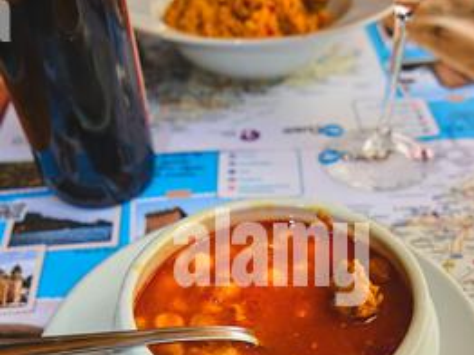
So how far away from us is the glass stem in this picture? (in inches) 24.3 inches
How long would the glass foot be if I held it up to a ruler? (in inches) 2.4 inches
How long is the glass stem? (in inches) 3.4 inches
